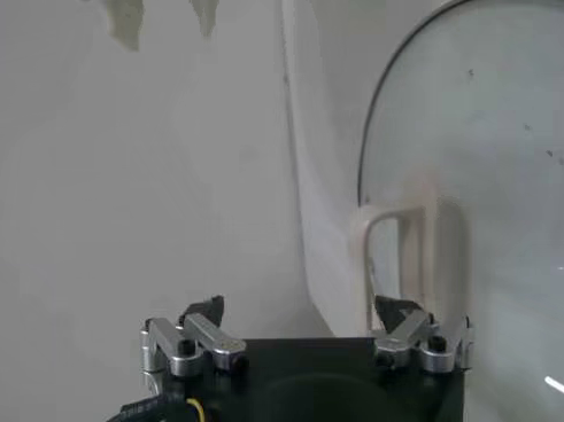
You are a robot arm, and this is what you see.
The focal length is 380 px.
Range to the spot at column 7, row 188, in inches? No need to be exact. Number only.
21

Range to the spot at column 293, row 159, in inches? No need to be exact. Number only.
24

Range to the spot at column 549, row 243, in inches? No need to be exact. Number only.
7

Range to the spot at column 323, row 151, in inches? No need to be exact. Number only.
19

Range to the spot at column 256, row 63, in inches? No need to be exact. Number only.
22

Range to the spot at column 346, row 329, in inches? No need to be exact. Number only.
19

